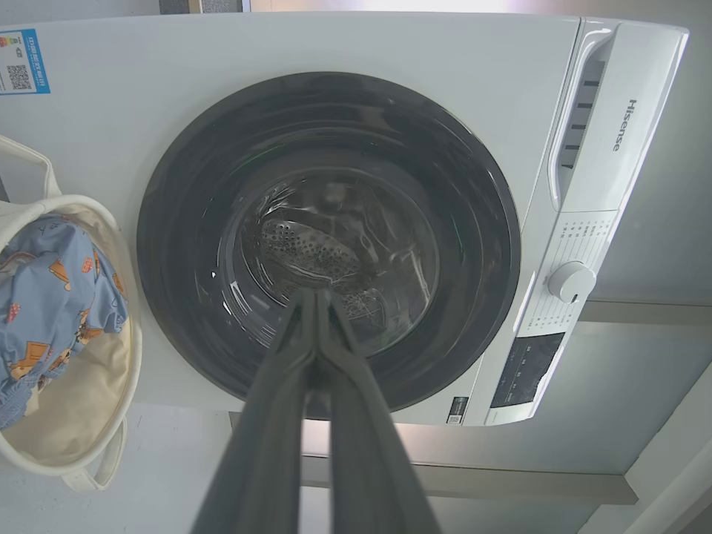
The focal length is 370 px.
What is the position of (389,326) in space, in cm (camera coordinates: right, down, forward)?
(4.9, 9.0, 56.8)

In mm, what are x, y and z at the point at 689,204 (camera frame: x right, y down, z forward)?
(1197, -226, 1384)

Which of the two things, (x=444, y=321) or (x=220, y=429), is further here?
(x=220, y=429)

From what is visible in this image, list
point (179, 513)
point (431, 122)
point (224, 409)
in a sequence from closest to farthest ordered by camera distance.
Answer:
point (431, 122)
point (224, 409)
point (179, 513)

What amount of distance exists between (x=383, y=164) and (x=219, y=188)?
7.79 inches

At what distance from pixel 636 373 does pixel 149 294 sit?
2053mm

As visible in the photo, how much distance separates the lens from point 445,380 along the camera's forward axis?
554 millimetres

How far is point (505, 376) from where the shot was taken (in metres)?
0.615

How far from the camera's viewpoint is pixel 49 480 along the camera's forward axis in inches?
23.60

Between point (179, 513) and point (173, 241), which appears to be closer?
point (173, 241)

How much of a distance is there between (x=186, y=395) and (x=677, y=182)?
5.548ft

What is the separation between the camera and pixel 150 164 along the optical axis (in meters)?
0.432

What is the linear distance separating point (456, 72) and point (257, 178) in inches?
9.92

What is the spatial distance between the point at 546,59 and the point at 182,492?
1.541 meters

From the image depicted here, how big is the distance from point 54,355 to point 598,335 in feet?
6.192

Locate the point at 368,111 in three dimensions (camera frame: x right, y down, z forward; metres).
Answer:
(0.013, -0.163, 0.384)

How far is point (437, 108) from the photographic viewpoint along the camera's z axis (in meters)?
0.396

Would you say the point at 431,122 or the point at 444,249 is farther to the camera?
the point at 444,249

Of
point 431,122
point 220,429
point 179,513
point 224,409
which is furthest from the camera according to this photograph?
point 220,429

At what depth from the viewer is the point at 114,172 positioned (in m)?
0.436

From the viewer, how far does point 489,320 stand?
1.665 feet

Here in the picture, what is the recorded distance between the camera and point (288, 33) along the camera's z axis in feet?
1.219

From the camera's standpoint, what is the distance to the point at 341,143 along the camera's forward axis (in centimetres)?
41.9
